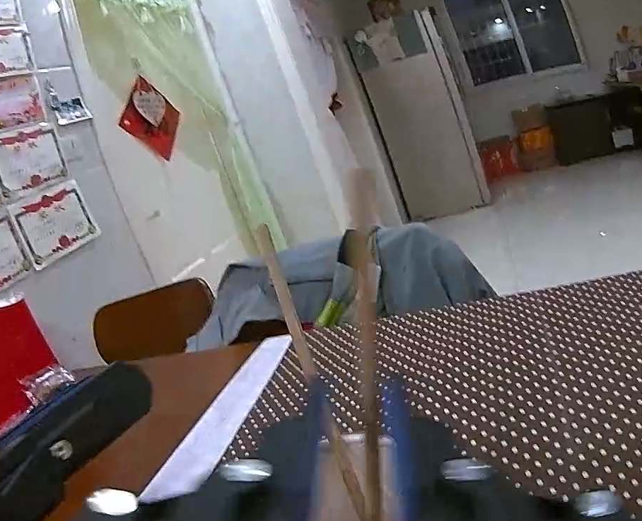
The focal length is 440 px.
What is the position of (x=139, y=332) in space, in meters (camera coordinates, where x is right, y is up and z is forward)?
(-0.422, -0.163, 0.945)

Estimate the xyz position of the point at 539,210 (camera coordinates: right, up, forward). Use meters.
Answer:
(1.541, 0.369, 2.817)

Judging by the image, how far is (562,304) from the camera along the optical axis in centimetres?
43.1

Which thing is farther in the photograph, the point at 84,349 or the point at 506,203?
the point at 506,203

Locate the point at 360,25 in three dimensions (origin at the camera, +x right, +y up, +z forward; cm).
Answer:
(33.8, 218.0, 363.8)

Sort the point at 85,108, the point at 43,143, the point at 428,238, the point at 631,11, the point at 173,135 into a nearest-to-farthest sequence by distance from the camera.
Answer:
the point at 428,238, the point at 43,143, the point at 85,108, the point at 173,135, the point at 631,11

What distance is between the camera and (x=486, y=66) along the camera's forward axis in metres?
3.889

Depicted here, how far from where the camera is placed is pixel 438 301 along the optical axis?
0.613 m

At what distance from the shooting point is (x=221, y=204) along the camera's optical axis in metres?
2.117

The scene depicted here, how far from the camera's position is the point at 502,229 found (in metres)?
2.750

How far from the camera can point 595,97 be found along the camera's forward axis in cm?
329.0

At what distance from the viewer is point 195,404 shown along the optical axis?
530 mm

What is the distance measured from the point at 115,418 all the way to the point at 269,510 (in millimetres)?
64

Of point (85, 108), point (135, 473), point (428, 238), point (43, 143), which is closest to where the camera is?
point (135, 473)

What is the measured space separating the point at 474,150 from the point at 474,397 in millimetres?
3276

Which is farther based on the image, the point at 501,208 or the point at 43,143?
the point at 501,208

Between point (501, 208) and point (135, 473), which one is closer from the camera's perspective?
point (135, 473)

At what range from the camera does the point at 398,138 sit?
3430mm

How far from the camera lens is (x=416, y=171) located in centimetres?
347.4

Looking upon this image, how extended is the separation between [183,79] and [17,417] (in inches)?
63.97

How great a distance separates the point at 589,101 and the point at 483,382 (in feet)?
13.473

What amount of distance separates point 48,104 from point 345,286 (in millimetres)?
1156

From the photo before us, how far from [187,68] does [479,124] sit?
3258 mm
